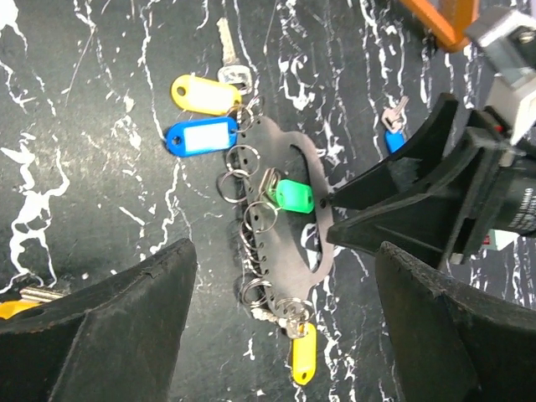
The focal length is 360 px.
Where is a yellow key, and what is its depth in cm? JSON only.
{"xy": [201, 95], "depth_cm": 23.7}
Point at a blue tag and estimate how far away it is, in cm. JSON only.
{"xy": [196, 137], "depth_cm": 23.0}
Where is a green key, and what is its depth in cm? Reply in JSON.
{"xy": [292, 194], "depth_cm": 27.2}
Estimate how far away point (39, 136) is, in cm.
18.5
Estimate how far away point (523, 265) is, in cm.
57.4
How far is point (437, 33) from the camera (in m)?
0.386
